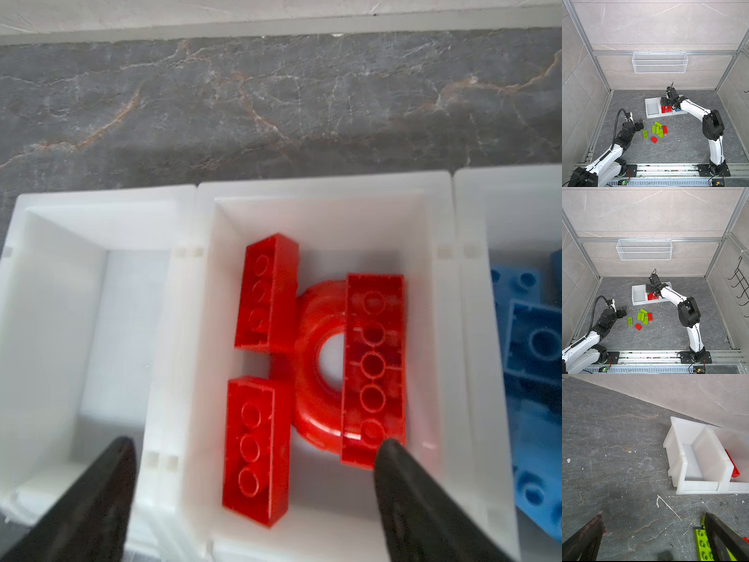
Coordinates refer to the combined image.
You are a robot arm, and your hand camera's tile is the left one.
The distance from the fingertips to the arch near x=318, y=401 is 11 centimeters.
